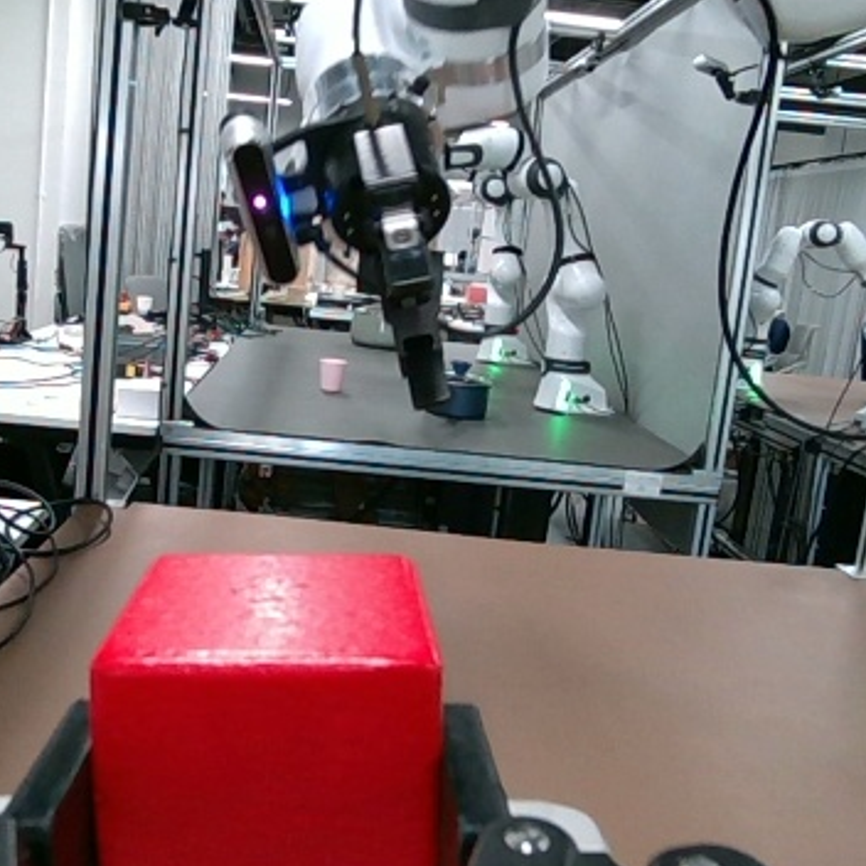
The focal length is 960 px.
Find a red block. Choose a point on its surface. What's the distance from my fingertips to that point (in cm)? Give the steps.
Where the fingertips would meet: at (272, 752), depth ≈ 16.4 cm
Red block: at (266, 731), depth ≈ 13.6 cm
Forward = object depth − fingertip depth = 13.6 − 16.4 = -2.8 cm
Right of the fingertips ≈ 0.1 cm
Down from the fingertips ≈ -1.4 cm
Total distance = √(forward² + right² + down²) = √((-2.8)² + 0.1² + (-1.4)²) = 3.1 cm
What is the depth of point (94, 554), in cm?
122.5
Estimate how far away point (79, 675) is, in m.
0.89
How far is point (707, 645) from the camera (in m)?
1.10
